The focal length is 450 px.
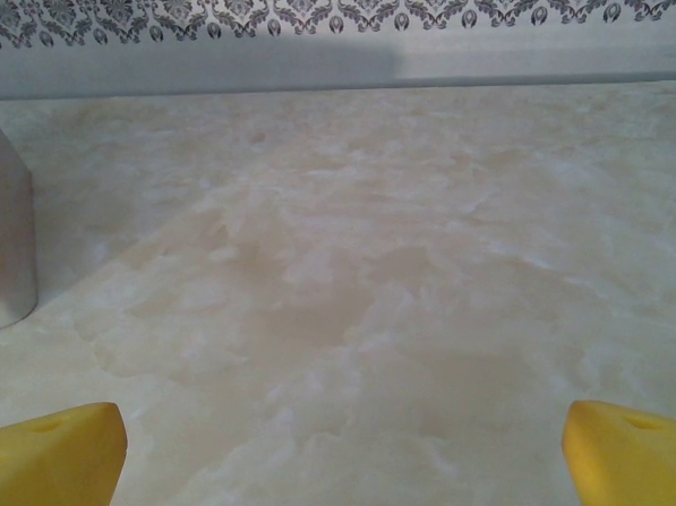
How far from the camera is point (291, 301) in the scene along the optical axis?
0.232 m

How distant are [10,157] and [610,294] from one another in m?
0.381

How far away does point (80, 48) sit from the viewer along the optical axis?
453 millimetres

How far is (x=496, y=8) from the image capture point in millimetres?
387

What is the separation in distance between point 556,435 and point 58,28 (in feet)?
1.775

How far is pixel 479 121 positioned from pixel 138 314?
27.9cm

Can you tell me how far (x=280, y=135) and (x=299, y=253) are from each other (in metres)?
0.139

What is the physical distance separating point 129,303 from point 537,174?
262 mm

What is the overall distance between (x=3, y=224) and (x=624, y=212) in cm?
35.3

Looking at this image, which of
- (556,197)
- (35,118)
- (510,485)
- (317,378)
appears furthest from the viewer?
(35,118)

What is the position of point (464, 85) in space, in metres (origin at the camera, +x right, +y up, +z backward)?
(0.121, 0.160, -0.424)

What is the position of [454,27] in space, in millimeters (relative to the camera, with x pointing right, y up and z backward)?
(106, 204, -401)

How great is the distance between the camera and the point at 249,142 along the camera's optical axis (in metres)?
0.354

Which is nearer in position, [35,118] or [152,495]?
[152,495]

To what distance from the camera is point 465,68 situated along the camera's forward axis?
42.2cm

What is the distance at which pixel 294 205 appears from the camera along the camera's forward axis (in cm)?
29.0

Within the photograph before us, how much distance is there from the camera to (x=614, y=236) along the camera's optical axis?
0.809 feet

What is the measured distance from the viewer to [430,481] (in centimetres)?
16.4

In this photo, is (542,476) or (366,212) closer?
(542,476)

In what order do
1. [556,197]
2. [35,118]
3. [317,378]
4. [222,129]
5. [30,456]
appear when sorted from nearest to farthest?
[30,456], [317,378], [556,197], [222,129], [35,118]

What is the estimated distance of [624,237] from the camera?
245 mm

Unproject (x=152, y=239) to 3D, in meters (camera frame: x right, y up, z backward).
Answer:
(-0.116, 0.008, -0.278)

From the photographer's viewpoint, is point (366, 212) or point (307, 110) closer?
point (366, 212)
